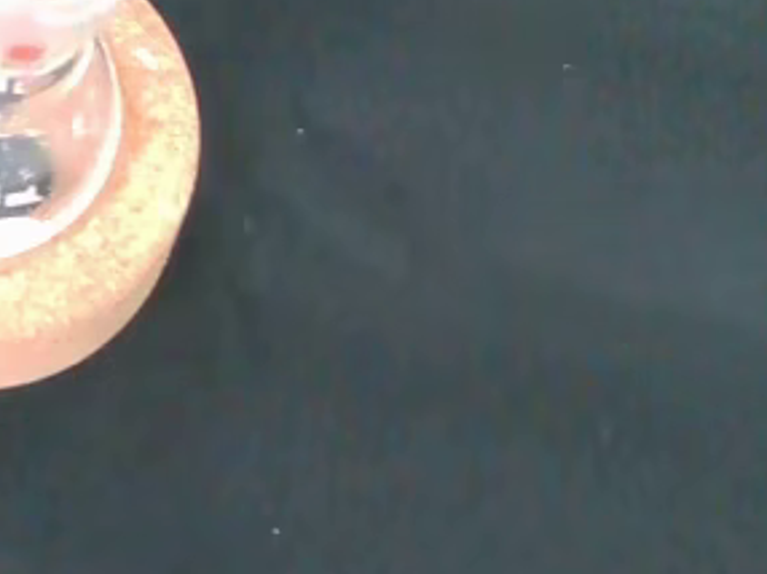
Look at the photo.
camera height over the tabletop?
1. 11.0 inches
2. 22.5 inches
1
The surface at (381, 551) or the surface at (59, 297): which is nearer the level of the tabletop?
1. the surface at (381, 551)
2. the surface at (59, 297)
1
